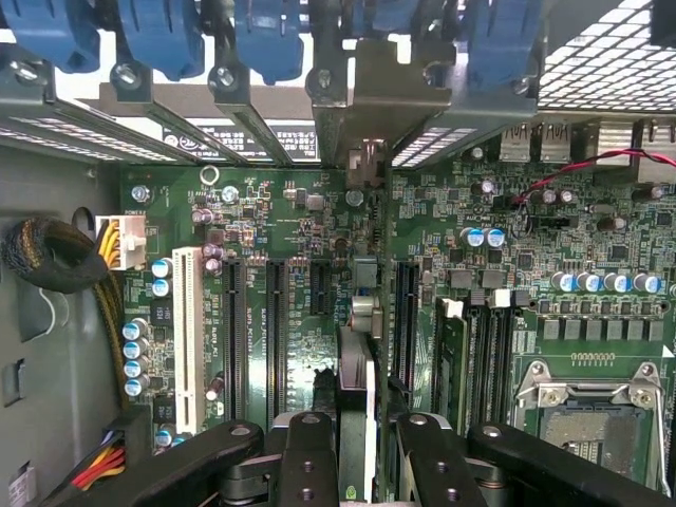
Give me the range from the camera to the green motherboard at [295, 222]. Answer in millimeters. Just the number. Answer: 197
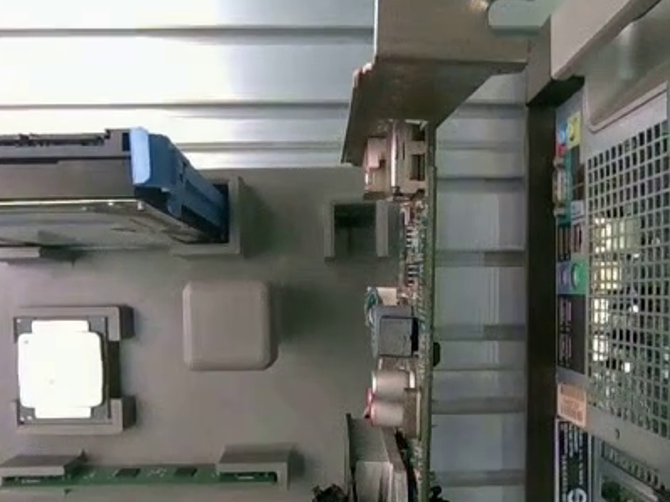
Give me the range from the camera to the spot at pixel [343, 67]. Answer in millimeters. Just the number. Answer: 363
